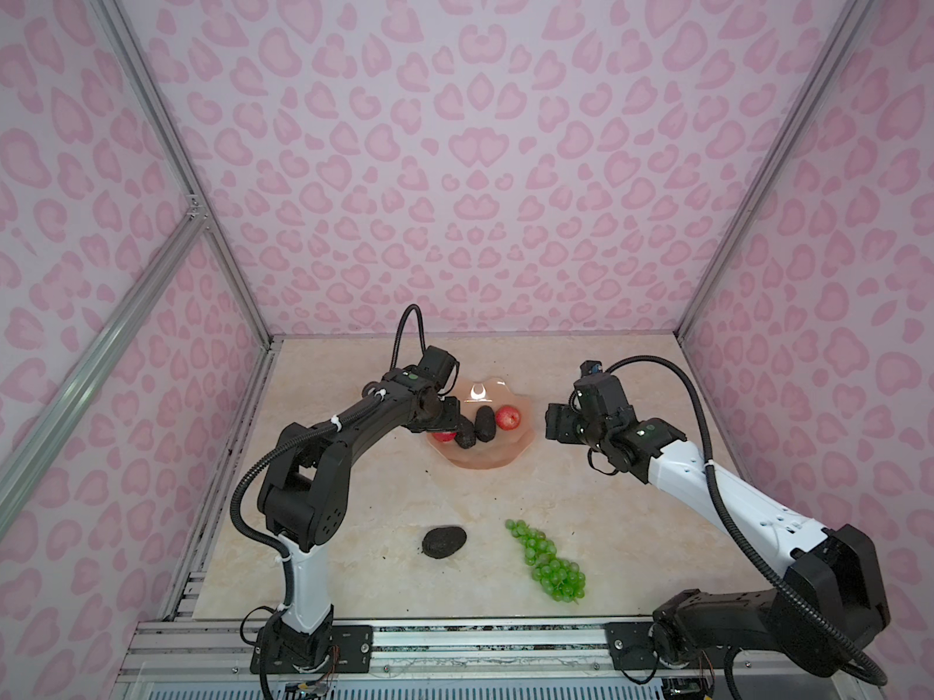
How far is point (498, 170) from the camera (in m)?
0.924
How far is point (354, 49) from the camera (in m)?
0.768
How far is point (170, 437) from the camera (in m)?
0.882
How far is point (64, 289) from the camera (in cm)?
64.6
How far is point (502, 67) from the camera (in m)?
0.788
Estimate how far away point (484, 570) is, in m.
0.836
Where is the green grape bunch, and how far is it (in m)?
(563, 579), 0.786 m
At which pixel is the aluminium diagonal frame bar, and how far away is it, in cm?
(12, 483), 52.8 cm
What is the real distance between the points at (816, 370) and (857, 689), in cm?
53.8
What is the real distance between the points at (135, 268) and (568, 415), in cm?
81.8
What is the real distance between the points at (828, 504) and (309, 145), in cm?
121.9
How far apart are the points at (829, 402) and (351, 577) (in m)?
0.946
